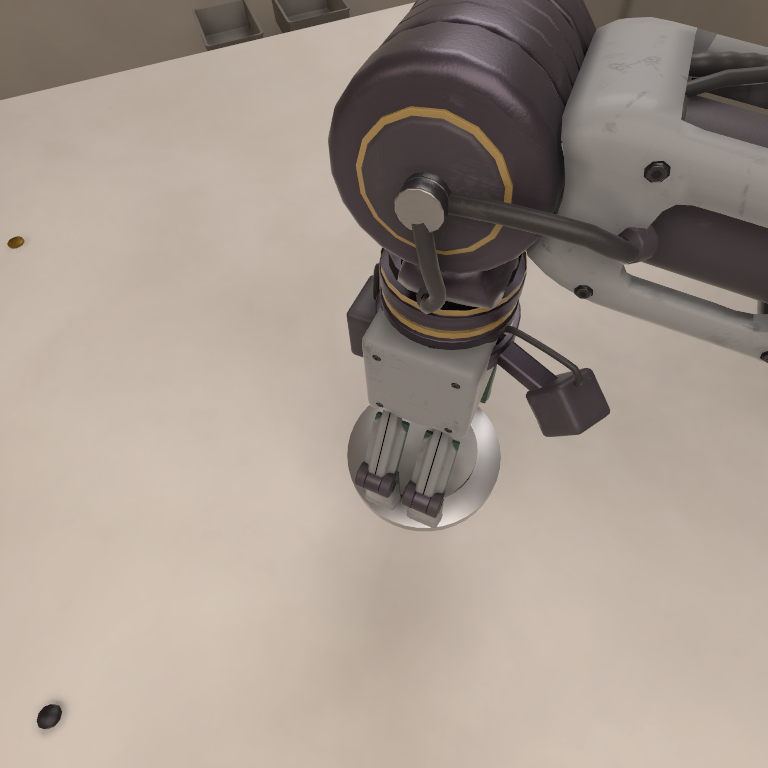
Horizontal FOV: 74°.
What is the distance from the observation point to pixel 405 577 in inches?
16.98

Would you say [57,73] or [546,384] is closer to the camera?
[546,384]

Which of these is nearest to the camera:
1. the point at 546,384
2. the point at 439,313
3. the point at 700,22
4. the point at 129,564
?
the point at 439,313

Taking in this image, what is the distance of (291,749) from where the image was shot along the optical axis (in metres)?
0.373

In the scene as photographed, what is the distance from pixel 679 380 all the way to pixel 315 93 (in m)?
0.692

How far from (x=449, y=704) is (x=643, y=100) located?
403mm

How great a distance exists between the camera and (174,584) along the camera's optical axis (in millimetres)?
438

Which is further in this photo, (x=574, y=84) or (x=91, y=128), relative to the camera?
(x=91, y=128)

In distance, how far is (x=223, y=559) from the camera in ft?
1.465

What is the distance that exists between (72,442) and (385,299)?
1.433 ft

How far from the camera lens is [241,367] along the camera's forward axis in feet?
1.810

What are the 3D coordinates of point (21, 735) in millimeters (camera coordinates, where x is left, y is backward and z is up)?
(274, -386, -266)

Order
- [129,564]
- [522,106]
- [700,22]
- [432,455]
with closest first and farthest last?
[522,106] < [432,455] < [129,564] < [700,22]

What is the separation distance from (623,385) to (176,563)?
0.457m

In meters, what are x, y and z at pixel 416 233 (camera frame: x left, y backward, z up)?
(-0.010, -0.151, 0.044)

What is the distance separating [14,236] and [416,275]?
72.1cm

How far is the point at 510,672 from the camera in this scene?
391 millimetres

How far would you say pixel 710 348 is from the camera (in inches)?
21.04

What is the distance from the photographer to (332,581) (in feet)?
1.419

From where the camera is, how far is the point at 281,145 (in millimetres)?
756

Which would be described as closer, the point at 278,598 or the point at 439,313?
the point at 439,313

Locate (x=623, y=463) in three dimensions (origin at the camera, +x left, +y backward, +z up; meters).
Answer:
(-0.222, -0.474, -0.074)

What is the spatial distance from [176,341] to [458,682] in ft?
1.447
